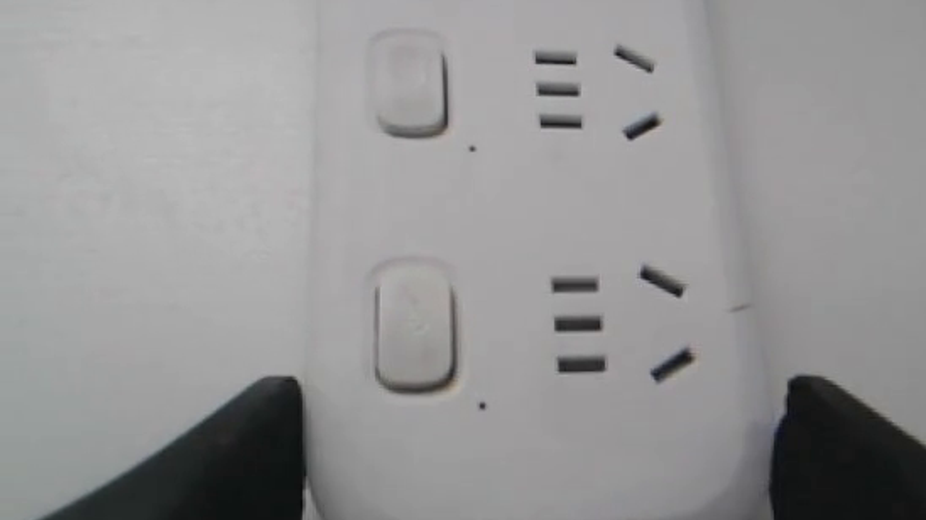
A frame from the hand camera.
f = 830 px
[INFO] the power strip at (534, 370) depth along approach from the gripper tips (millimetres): 6
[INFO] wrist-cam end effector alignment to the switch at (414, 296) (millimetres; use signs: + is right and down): [-20, -22]
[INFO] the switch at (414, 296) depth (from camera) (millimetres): 124
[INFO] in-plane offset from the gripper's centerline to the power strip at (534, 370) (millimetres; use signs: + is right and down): [-2, -13]
